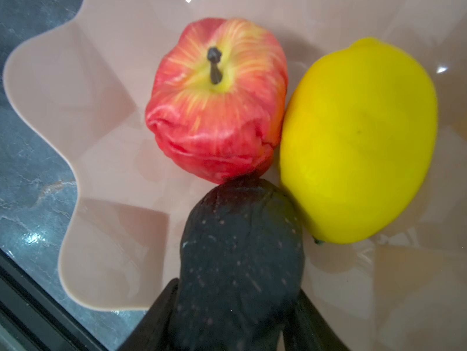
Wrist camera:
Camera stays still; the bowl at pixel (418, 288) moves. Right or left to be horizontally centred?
left
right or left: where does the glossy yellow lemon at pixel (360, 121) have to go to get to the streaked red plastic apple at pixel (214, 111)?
left
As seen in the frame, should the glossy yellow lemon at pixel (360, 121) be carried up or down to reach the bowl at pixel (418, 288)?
down
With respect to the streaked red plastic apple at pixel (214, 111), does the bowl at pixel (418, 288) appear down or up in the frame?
down
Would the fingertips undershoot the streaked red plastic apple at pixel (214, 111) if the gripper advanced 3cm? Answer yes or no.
no
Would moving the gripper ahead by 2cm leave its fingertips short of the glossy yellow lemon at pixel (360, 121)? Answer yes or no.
no
